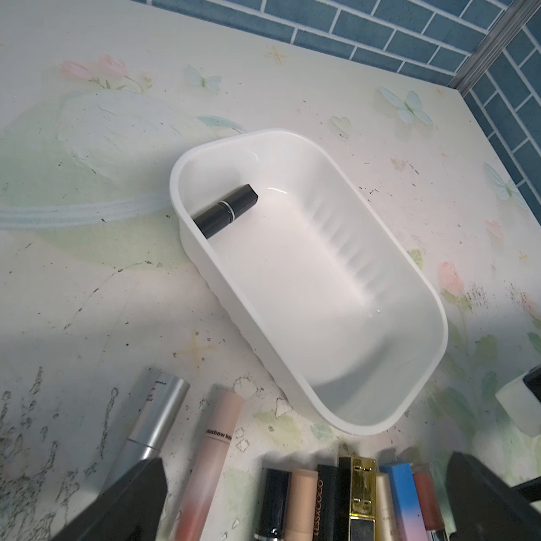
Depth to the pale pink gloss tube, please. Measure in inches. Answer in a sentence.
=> The range from the camera to the pale pink gloss tube is 8.0 inches.
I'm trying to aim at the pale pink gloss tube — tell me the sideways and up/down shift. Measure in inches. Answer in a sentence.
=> Lining up the fingers on the pale pink gloss tube means moving them 2.7 inches left and 4.4 inches down.
